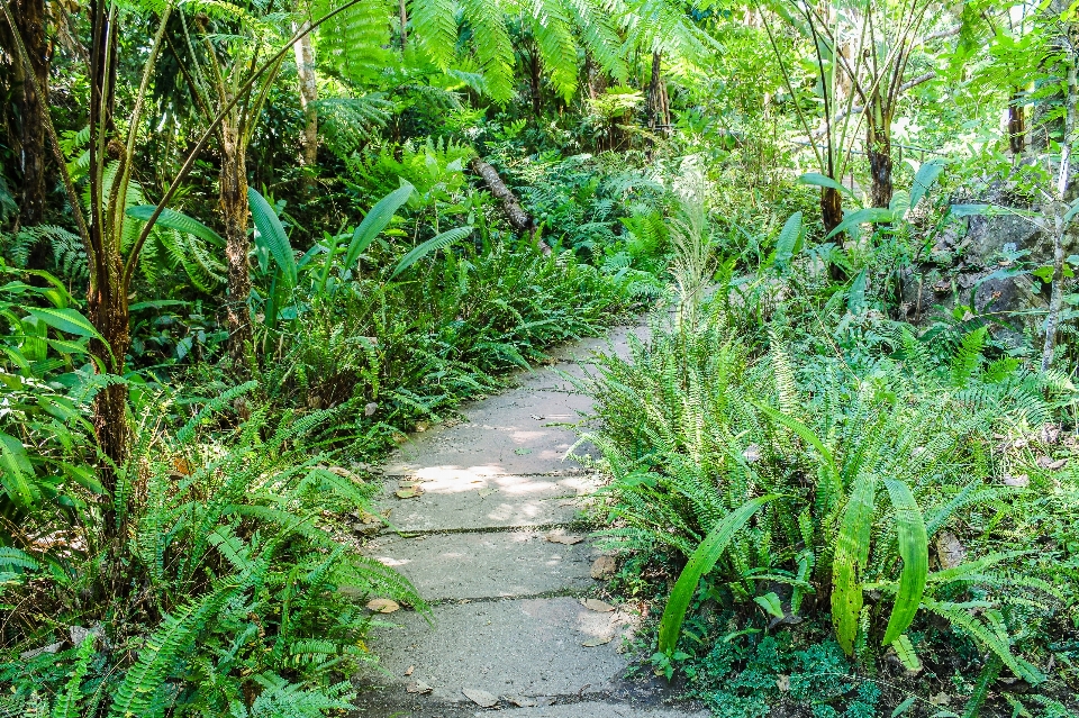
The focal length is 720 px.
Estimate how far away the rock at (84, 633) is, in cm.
179.9
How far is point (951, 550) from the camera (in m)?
2.266
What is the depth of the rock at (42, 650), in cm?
179.8
